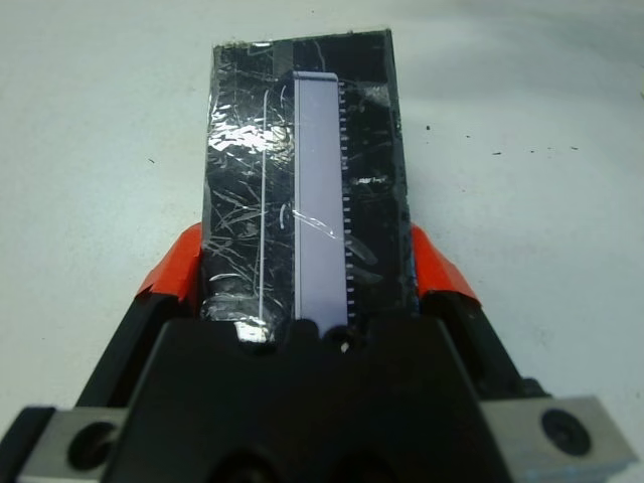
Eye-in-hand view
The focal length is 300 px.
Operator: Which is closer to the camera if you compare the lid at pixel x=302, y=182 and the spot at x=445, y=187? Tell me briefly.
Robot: Pretty sure it's the lid at pixel x=302, y=182.
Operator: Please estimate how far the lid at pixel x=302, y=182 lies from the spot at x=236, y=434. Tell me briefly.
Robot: Best guess: 7.5 centimeters.
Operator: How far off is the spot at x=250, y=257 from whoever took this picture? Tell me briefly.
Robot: Depth: 9.6 centimeters.
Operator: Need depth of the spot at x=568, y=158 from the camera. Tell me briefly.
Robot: The camera is 13.4 centimeters from the spot at x=568, y=158.
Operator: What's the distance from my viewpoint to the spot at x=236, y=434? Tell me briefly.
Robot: It's 4.4 centimeters away.
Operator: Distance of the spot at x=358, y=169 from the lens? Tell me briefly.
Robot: Approximately 9.9 centimeters.
